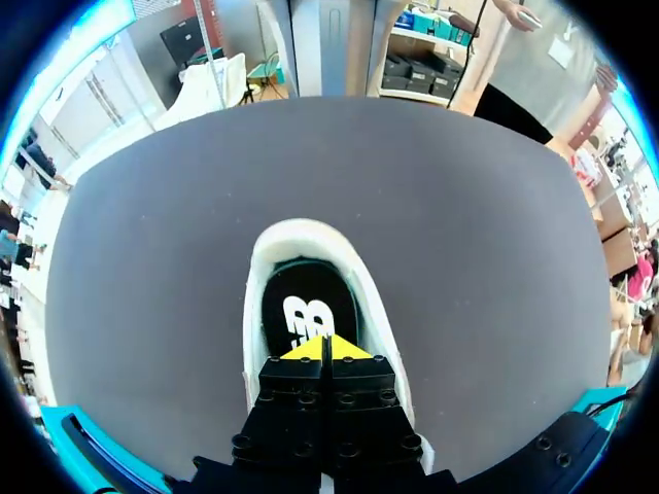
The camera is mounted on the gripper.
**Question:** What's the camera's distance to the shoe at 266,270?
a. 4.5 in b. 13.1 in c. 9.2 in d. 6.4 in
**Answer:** a.

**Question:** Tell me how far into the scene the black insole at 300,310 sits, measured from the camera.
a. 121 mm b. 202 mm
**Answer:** a.

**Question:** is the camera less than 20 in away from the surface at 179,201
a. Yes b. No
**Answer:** a.

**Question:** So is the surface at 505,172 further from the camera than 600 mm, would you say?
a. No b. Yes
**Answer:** a.

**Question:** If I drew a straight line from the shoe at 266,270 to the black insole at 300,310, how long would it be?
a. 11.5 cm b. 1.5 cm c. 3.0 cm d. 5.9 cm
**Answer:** c.

